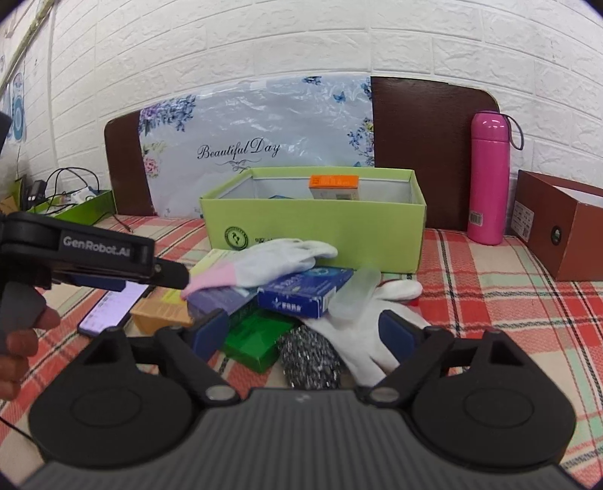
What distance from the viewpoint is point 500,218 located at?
0.34 meters

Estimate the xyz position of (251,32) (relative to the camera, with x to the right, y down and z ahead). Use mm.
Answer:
(-94, -386, 392)

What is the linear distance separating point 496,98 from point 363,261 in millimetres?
363

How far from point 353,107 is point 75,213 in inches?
26.20

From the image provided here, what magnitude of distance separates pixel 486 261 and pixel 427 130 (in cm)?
21.6

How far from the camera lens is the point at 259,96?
0.42m

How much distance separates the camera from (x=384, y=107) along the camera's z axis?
0.38 m

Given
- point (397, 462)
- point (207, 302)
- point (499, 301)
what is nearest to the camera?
point (397, 462)

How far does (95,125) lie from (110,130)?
0.326ft

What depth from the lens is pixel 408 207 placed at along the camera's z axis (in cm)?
27.9

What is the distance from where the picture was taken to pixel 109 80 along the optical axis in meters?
0.50

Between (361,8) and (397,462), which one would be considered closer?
(397,462)

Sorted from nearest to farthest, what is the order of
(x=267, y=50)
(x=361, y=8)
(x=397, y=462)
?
(x=397, y=462) < (x=361, y=8) < (x=267, y=50)

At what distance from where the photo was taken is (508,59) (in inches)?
11.52

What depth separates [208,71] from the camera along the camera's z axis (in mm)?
443

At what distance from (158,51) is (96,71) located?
0.851 feet

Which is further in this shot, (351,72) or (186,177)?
(186,177)

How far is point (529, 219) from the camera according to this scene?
331 mm

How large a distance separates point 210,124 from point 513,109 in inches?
21.47

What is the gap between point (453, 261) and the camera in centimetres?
33.1

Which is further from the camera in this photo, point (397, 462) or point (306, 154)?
point (306, 154)

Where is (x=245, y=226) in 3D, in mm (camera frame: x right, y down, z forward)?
(-73, -25, 350)

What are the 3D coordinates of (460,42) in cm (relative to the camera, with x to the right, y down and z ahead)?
(25.7, -33.2, 31.1)
